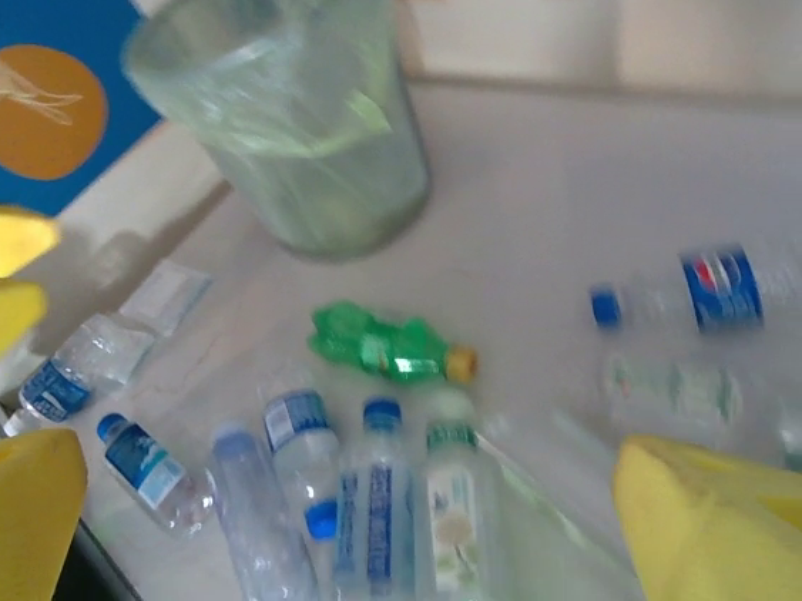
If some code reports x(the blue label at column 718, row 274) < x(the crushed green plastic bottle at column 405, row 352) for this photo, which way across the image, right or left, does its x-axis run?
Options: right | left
left

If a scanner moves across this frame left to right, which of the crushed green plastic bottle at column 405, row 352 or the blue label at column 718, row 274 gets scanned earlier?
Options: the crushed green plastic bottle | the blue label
the crushed green plastic bottle

